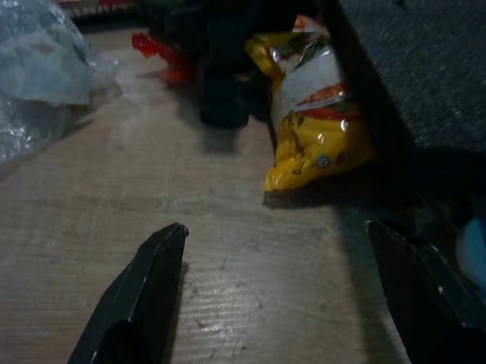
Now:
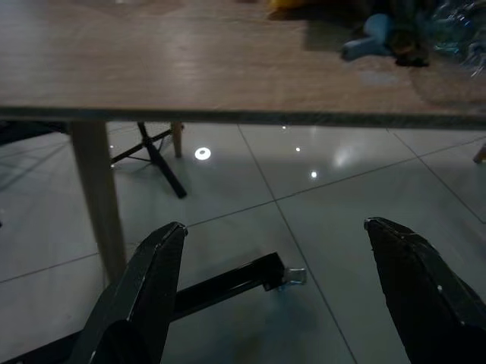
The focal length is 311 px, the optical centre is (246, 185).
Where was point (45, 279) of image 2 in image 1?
out of view
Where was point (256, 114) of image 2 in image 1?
moved
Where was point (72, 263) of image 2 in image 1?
out of view
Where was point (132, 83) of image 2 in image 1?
out of view
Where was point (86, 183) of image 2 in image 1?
out of view
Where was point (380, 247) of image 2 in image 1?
on the gripper
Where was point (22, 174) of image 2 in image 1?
out of view
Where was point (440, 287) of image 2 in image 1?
on the gripper
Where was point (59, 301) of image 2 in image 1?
out of view
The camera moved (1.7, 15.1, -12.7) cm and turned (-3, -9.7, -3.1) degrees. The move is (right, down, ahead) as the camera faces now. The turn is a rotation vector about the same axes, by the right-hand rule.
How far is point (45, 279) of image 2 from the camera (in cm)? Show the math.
In image 1: out of view, so can't triangulate
Depth by eye ~ 87.3 cm
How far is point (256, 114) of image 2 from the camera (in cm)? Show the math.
In image 1: it moved, so can't triangulate
Depth by eye ~ 18.8 cm
